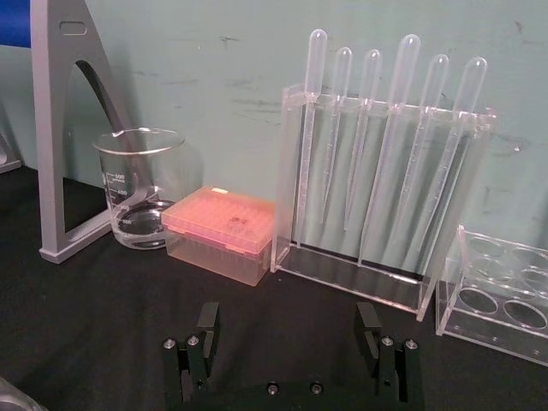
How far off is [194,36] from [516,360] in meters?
0.427

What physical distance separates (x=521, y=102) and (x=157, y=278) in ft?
1.189

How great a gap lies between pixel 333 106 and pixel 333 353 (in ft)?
0.691

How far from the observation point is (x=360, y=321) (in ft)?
0.504

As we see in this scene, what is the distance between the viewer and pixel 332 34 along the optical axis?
0.999 feet

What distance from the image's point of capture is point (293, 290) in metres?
0.337

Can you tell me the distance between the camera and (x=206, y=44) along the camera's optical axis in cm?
35.6

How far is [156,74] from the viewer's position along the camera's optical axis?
1.303 feet

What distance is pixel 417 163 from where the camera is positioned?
1.029 feet

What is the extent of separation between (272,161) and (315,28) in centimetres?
14.2

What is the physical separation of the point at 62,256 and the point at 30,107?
0.979 ft

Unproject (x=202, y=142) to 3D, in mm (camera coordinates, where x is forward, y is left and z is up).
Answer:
(412, 85, 77)

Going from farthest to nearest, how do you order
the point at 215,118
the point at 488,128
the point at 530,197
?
the point at 215,118
the point at 530,197
the point at 488,128

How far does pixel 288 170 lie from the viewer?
342 millimetres

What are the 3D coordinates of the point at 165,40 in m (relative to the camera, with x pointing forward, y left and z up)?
(0.374, 0.119, 0.184)

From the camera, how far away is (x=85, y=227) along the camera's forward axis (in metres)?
0.393

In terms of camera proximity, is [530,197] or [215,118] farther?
[215,118]

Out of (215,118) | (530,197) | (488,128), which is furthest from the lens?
(215,118)

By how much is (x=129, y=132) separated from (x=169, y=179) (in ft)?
0.288

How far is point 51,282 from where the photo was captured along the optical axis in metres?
0.330

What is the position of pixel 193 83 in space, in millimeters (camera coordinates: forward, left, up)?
(383, 89, 139)

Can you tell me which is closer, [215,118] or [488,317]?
[488,317]

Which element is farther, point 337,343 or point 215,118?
point 215,118
